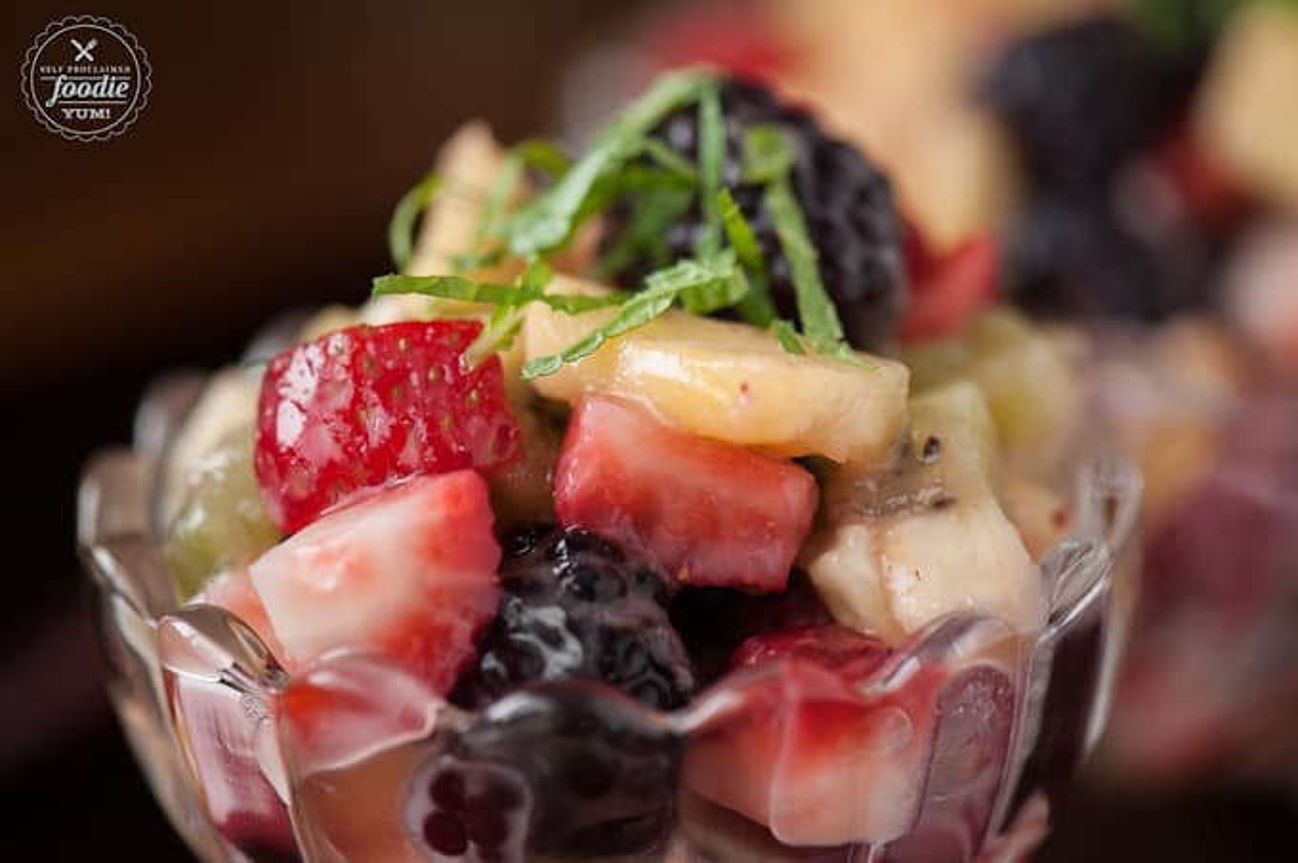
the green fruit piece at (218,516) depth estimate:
19.6 centimetres
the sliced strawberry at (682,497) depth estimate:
18.4 centimetres
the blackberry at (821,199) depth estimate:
20.4 centimetres
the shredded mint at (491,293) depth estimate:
19.3 centimetres
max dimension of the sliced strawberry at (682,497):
1.9 centimetres
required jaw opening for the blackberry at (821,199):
2.1 centimetres
